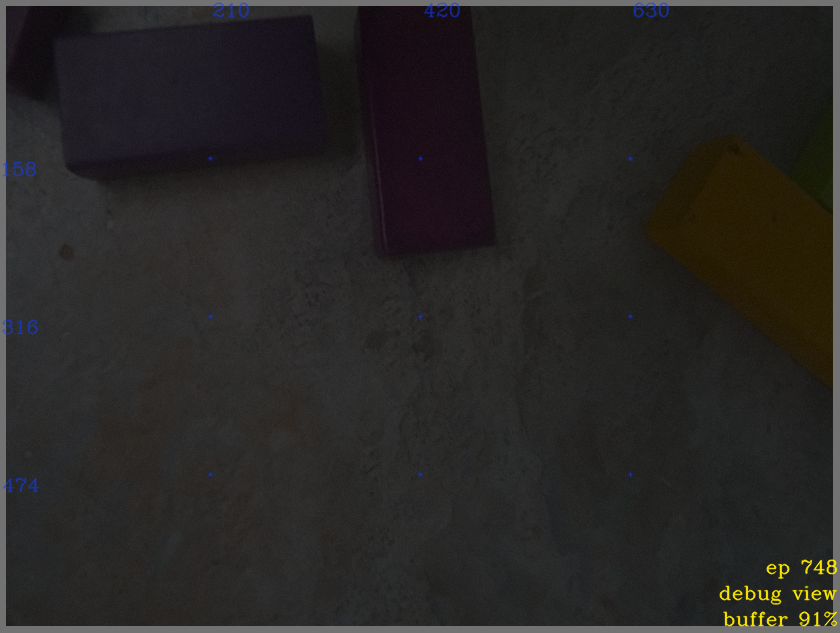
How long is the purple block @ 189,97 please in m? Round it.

0.06

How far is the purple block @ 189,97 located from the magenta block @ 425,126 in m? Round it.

0.05

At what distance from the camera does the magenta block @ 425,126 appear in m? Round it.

0.12

